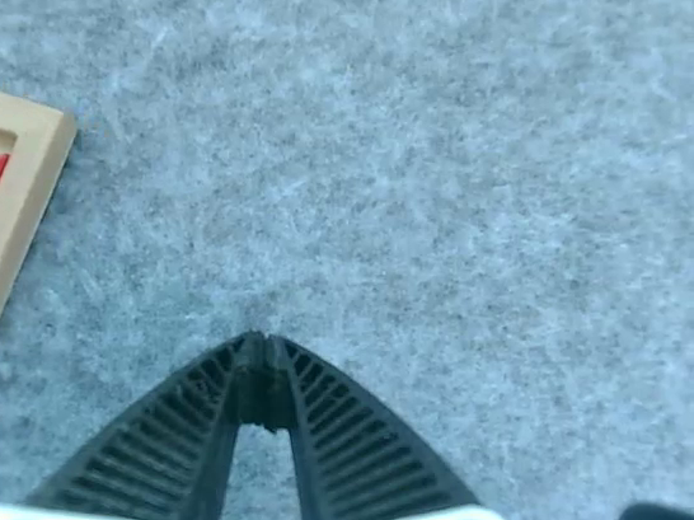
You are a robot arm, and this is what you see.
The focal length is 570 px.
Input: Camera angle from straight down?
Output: 10 degrees.
